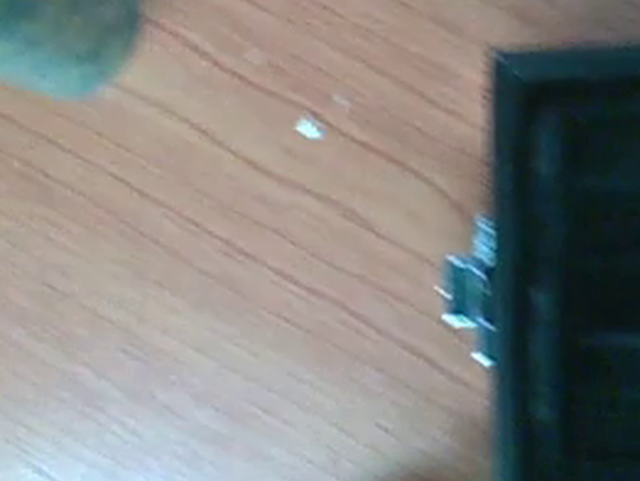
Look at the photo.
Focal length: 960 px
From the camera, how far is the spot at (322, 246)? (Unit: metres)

~0.218 metres

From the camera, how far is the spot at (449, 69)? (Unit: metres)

~0.211 metres

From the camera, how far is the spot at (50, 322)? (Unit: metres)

~0.233 metres

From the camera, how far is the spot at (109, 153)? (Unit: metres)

~0.229 metres

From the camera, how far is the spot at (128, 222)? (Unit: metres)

~0.228 metres

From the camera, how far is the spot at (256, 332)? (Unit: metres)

~0.222 metres

